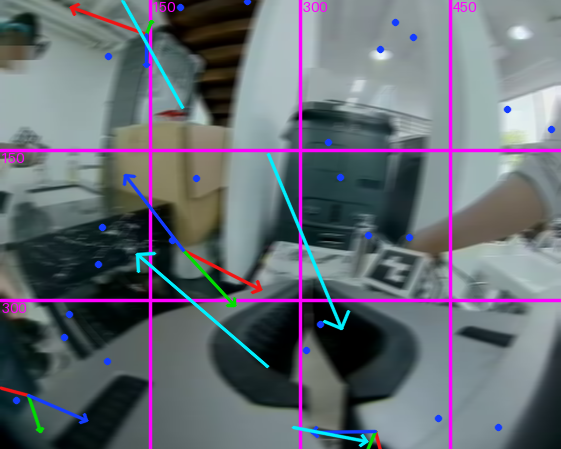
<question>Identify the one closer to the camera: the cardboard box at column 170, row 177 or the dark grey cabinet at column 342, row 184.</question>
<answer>the cardboard box</answer>
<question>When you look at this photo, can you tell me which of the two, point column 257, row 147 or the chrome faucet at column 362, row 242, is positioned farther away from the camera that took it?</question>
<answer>point column 257, row 147</answer>
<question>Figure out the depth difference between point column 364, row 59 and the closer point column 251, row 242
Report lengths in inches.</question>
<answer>approximately 67.1in</answer>
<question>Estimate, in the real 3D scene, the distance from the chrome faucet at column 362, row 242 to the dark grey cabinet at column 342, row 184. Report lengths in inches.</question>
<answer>approximately 16.4in</answer>
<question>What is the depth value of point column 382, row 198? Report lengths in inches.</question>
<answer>approximately 28.3in</answer>
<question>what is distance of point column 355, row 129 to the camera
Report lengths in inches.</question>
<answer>approximately 25.2in</answer>
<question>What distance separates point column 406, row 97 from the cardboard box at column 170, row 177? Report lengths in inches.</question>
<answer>approximately 207.2in</answer>
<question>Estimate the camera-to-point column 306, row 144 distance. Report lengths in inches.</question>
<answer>approximately 28.1in</answer>
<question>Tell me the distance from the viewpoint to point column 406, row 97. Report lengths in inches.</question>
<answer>approximately 111.2in</answer>
